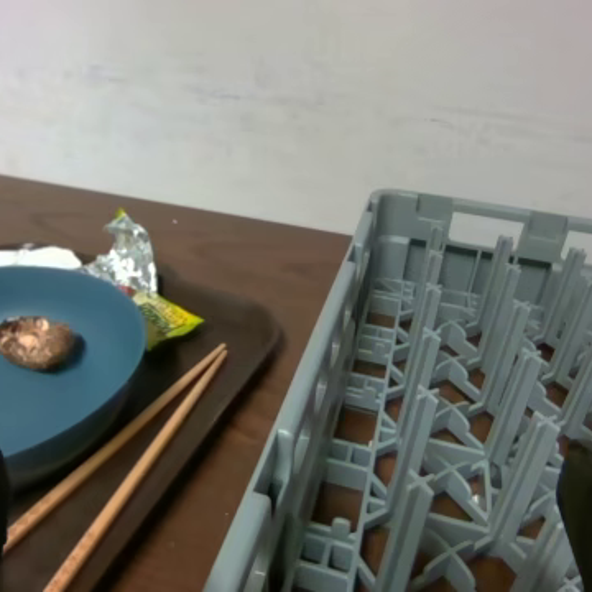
Q1. To line up sideways with the dishwasher rack at (508,410), should the gripper move to the left or to the right?
A1. right

Q2. Could the fingertips reach the chopsticks at (140,471) only by traveling more than 0.3 m in a straight line?
A2. no

